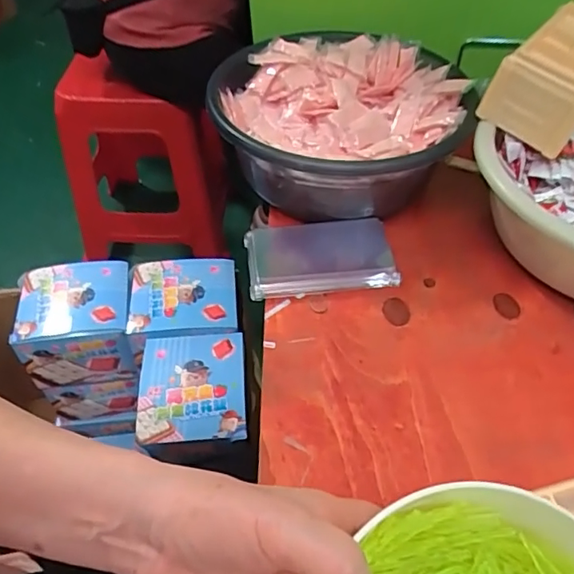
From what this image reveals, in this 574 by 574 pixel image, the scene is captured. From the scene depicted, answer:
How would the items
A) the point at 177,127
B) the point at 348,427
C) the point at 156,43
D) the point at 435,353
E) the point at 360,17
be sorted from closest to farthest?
1. the point at 348,427
2. the point at 435,353
3. the point at 360,17
4. the point at 156,43
5. the point at 177,127

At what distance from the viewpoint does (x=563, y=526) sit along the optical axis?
249 millimetres

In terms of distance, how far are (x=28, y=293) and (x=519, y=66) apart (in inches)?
29.04

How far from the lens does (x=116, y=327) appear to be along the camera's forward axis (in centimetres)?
79.1

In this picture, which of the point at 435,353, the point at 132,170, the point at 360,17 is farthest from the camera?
the point at 132,170

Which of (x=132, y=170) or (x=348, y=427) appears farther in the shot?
(x=132, y=170)

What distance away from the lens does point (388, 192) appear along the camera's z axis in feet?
1.619

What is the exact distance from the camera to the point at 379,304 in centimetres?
47.5

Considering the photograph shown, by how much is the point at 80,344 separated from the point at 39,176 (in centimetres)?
115.2

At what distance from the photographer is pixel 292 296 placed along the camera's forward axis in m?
0.479

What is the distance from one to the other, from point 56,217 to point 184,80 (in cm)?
79.7

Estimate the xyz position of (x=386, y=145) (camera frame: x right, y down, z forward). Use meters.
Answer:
(0.096, -0.137, 0.511)

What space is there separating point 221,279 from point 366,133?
0.404 metres

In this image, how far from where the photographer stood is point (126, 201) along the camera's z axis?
1.673 meters

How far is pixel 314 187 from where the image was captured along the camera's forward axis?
483mm

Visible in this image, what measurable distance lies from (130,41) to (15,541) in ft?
3.181

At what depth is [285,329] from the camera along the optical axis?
1.495 ft

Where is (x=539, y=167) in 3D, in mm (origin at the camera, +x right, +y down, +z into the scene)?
(237, -112, 497)

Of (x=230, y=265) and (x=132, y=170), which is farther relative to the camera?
(x=132, y=170)

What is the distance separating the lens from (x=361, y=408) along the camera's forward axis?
408 mm

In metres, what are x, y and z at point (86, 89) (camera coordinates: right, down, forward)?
(-0.406, -0.401, 1.071)

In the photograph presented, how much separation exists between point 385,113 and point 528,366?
0.278 meters

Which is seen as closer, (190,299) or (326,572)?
(326,572)
